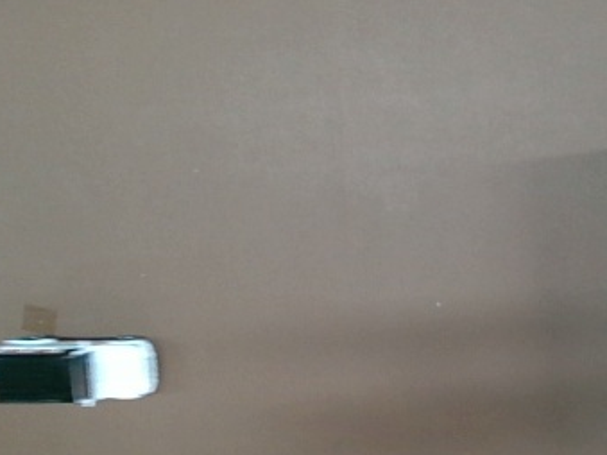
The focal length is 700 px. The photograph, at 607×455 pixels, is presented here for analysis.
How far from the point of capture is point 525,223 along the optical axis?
1.911 ft

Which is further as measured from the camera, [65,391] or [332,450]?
[332,450]

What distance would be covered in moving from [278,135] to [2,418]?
35.9 centimetres

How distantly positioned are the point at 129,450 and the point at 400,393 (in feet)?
0.826

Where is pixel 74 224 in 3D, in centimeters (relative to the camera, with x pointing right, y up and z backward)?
(-19.6, 0.1, -64.3)

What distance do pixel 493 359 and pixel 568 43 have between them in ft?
0.913

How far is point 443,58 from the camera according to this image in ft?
1.931

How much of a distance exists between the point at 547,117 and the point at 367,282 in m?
0.209

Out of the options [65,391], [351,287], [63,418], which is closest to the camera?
[65,391]

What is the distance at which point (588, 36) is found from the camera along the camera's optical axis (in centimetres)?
56.9

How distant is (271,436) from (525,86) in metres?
0.380

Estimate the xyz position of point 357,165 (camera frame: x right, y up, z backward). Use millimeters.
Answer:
(47, 52, -603)

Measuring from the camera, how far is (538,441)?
58.7 cm

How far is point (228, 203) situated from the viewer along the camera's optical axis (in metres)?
0.622

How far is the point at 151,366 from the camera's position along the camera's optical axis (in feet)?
2.060

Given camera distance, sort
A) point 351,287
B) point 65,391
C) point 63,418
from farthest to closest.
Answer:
point 63,418 > point 351,287 > point 65,391

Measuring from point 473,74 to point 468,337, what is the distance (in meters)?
0.227

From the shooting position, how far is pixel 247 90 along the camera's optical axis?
2.018 ft

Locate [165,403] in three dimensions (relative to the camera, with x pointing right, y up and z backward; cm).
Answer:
(-12.2, -16.0, -63.8)

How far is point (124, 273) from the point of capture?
63.9 cm

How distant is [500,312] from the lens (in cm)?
58.8

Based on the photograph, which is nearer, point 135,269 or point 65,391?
point 65,391
